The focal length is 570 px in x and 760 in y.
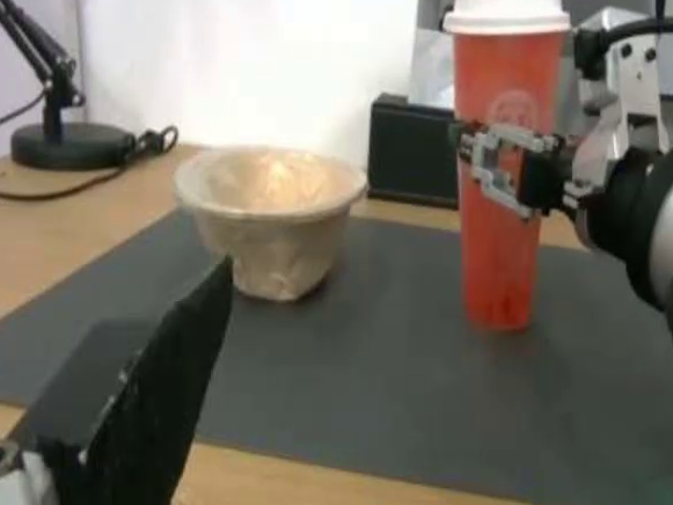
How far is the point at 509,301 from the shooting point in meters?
0.423

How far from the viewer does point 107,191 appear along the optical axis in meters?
0.689

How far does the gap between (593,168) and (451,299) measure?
7.69 inches

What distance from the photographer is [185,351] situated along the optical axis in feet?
0.355

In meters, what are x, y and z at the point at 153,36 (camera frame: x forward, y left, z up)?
(0.939, 0.286, 0.256)

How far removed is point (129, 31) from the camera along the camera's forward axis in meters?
0.947

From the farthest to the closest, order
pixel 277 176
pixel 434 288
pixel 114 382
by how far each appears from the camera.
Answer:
pixel 277 176
pixel 434 288
pixel 114 382

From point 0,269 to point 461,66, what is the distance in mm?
388

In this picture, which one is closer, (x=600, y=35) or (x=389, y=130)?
(x=600, y=35)

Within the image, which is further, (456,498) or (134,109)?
(134,109)

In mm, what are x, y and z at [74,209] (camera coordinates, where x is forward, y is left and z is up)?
(623, 272, 33)

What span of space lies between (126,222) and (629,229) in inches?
19.08

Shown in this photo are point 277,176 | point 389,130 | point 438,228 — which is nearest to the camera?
point 277,176

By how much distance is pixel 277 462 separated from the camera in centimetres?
29.6

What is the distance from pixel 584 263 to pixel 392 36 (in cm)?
42.0

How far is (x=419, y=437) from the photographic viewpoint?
31.6 centimetres

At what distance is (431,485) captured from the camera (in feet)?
0.925

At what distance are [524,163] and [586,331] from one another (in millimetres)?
156

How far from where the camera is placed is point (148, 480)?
9.6 cm

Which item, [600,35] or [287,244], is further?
[287,244]

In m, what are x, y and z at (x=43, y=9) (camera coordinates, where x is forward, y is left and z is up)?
(0.932, 0.448, 0.279)

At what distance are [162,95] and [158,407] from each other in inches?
36.08

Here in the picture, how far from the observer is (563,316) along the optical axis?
461 mm
